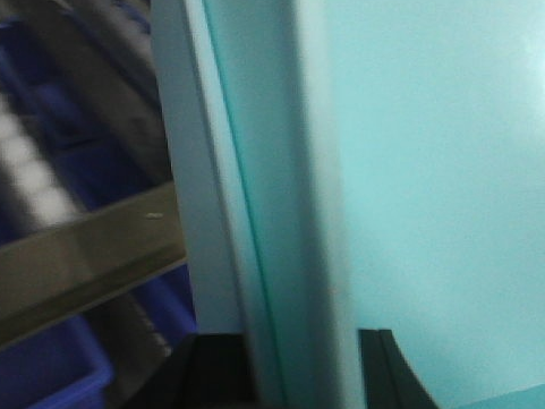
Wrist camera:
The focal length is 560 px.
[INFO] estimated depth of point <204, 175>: 0.118 m
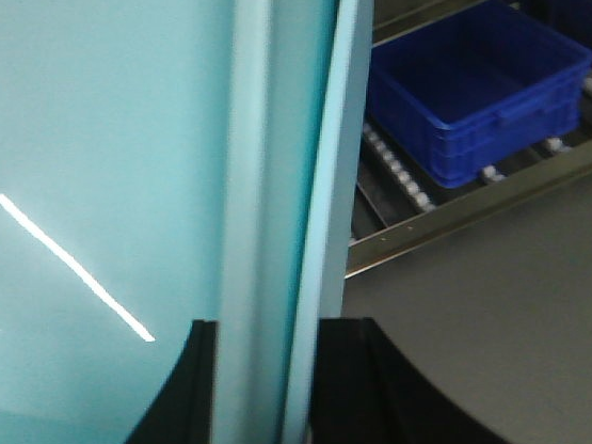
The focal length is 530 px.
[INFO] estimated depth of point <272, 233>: 0.093 m
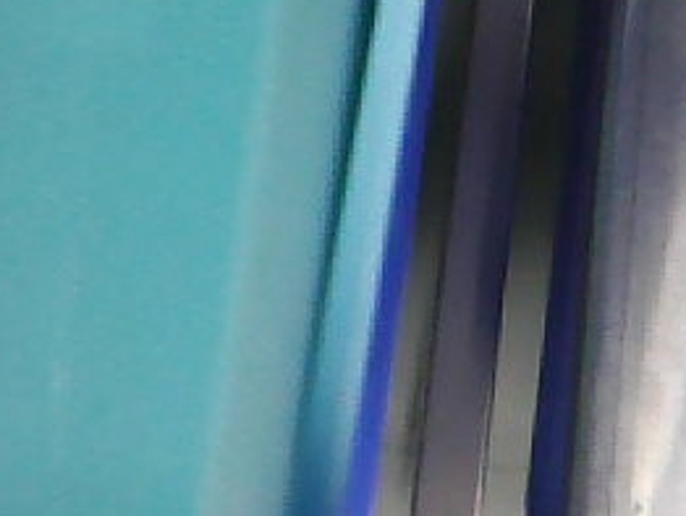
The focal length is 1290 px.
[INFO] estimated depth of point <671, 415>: 0.208 m
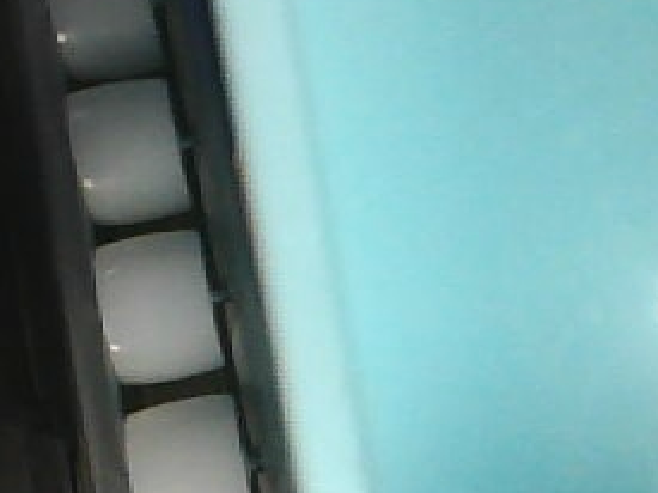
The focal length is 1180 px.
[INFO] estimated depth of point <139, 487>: 0.239 m
